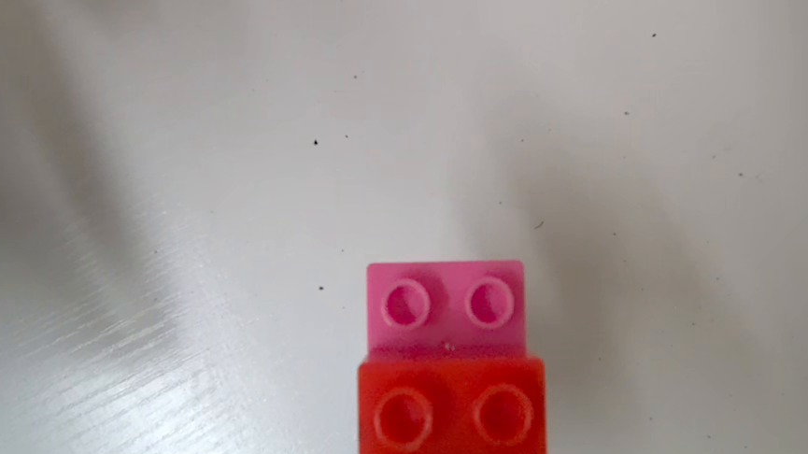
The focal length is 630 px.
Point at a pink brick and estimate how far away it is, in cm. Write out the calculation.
Position in the image: (441, 305)
Edges: (367, 309), (525, 308)
Size in pixels = sqrt((525 - 367)^2 + (309 - 308)^2) = 158 px
Real size ≈ 2.8 cm
Depth = focal length * real size / size in pixels = 630 * 2.8 / 158 = 11.2 cm
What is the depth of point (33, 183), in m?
0.210
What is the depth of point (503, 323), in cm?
10.9
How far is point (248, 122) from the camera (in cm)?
21.3
